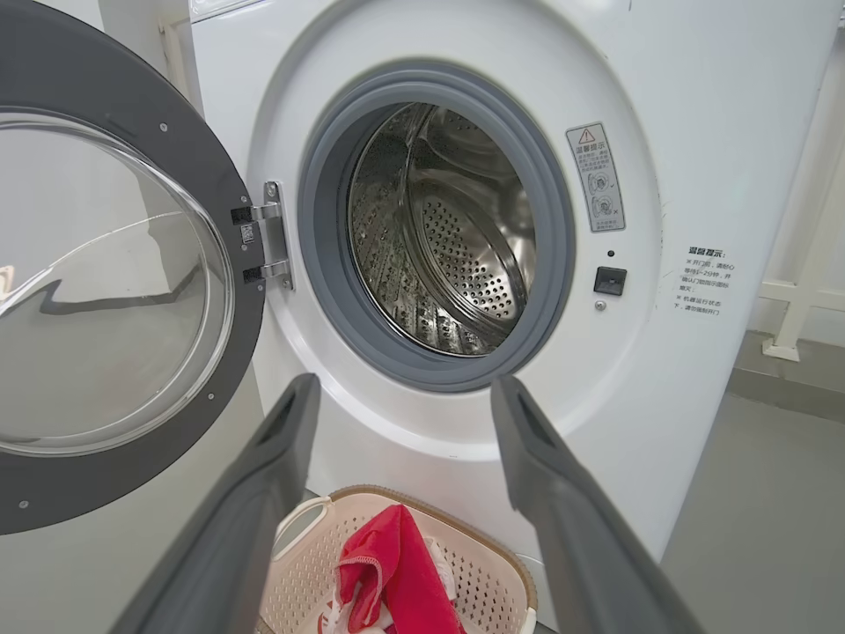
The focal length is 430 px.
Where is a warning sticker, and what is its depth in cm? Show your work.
Location: (586, 137)
Edge pixels: (584, 126), (611, 230)
Size in pixels = √((611 - 584)² + (230 - 126)²) = 107 px
Physical size ≈ 8.1 cm
Depth = focal length · physical size / size in pixels = 430 · 8.1 / 107 = 32.6 cm
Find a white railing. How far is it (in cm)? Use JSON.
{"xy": [804, 293], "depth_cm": 95.1}
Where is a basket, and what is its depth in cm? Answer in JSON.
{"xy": [495, 595], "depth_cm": 52.2}
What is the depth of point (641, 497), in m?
0.387
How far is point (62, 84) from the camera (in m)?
0.360
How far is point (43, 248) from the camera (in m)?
0.391
